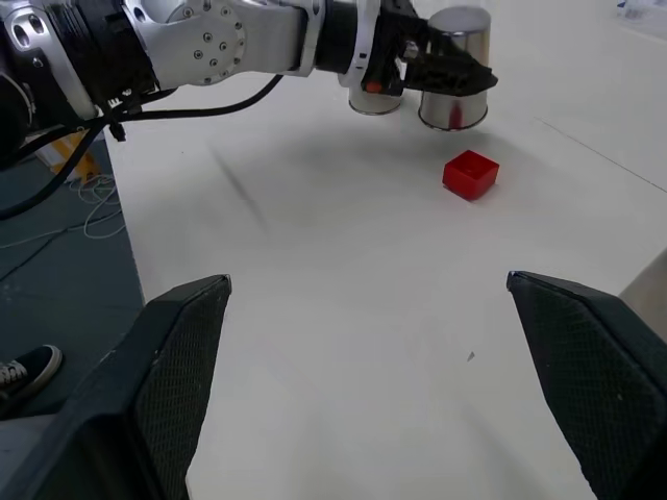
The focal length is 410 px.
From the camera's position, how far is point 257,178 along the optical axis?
0.36 metres

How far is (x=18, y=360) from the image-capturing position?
97.7cm

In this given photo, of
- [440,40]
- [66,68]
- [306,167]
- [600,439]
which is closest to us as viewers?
[600,439]

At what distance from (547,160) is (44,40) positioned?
1.230 ft

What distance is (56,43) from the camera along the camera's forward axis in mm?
222

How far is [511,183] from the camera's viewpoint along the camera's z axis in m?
0.34

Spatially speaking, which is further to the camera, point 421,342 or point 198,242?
point 198,242

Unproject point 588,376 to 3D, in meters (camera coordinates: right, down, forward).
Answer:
(0.046, 0.022, 0.072)

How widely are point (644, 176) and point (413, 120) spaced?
206 mm

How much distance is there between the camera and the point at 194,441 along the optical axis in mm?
75

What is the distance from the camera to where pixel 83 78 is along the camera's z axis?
0.23 meters

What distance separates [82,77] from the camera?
0.768ft

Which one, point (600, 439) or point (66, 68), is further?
point (66, 68)

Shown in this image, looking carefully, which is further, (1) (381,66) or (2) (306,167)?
(2) (306,167)

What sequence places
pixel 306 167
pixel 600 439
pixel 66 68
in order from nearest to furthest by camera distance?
pixel 600 439, pixel 66 68, pixel 306 167

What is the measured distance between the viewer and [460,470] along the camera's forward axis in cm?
18.9

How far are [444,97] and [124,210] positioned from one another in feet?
0.94

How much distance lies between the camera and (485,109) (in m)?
0.36

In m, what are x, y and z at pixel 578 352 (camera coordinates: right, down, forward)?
(0.046, 0.019, 0.075)

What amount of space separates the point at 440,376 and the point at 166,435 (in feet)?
0.63

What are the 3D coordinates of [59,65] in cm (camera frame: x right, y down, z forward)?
(-14.9, -10.3, 22.6)

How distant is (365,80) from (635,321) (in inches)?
10.78

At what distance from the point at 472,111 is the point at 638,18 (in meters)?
0.38
